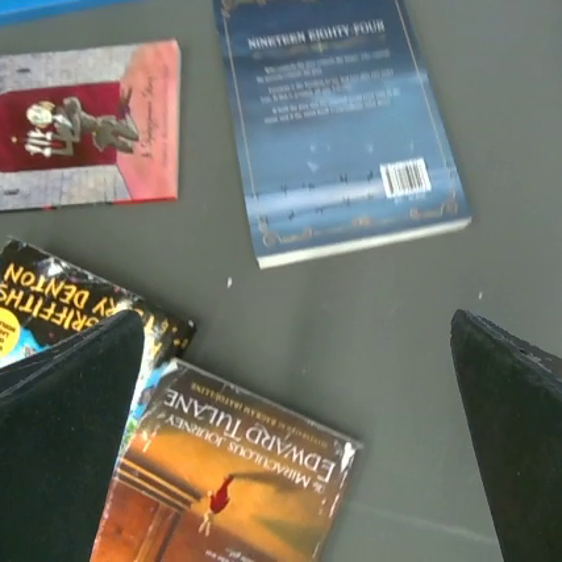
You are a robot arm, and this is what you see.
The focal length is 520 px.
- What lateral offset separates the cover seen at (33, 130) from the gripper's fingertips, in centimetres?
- 20.4 cm to the left
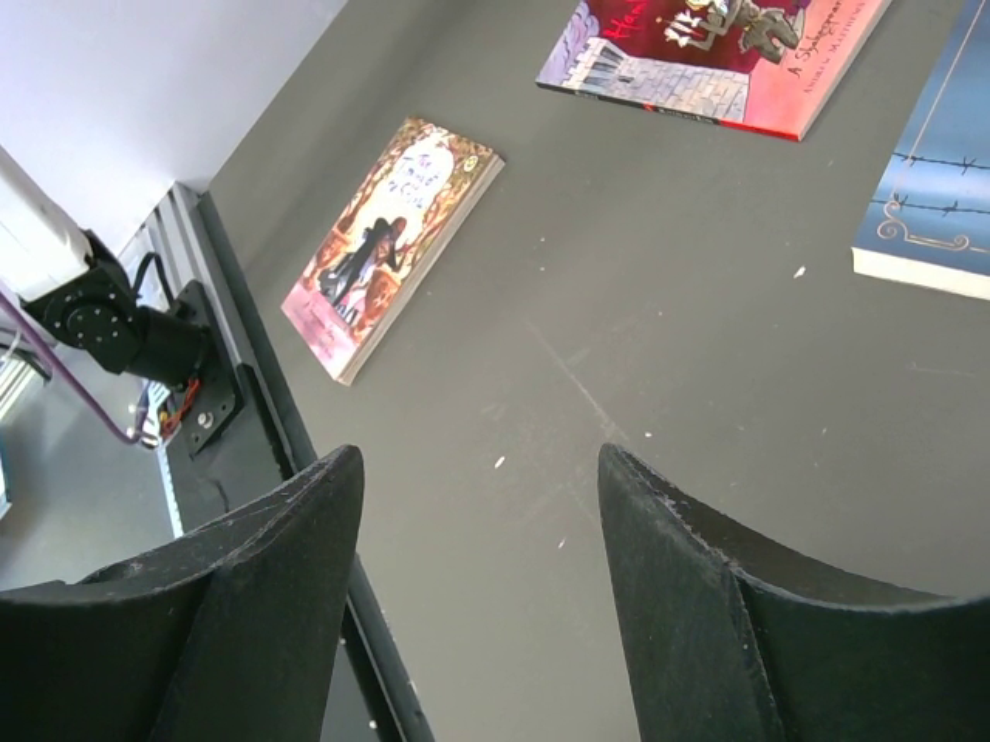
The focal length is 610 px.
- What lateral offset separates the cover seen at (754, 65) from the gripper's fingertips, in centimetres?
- 14.8 cm to the right
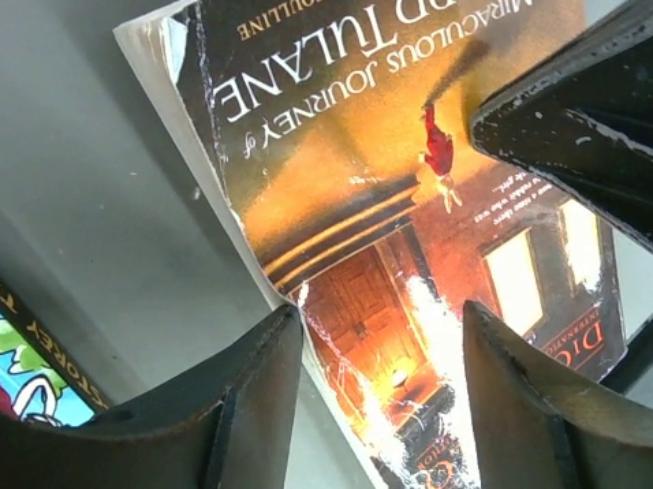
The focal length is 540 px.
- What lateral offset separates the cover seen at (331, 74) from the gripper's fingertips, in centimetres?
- 1.3 cm to the left
